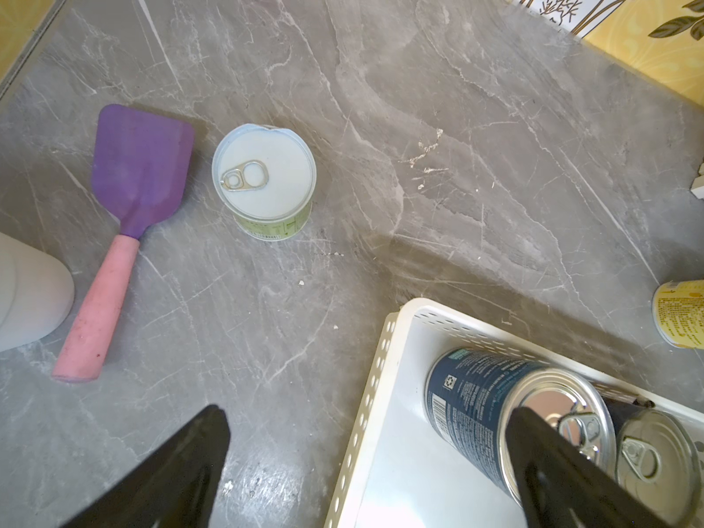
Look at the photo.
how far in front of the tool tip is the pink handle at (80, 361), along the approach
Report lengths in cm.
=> Around 8.8 centimeters.
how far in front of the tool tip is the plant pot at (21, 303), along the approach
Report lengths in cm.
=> Around 8.7 centimeters.
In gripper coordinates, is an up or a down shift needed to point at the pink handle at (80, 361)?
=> Down.
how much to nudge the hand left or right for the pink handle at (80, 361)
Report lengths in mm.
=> Left 194 millimeters.
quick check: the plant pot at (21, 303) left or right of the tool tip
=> Left.
